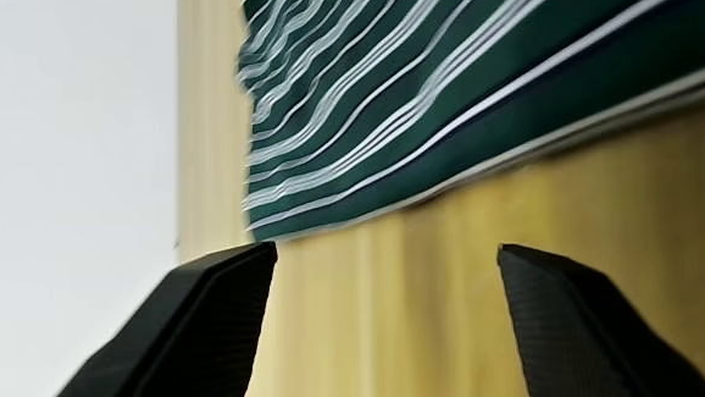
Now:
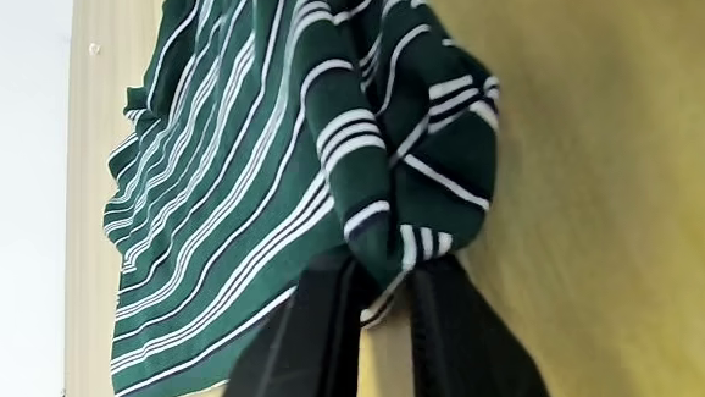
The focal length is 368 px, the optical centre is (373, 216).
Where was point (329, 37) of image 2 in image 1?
out of view
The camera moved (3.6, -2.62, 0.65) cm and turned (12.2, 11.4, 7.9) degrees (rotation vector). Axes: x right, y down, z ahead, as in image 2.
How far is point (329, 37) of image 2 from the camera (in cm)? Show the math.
In image 1: out of view, so can't triangulate
Estimated depth ≈ 9.8 cm
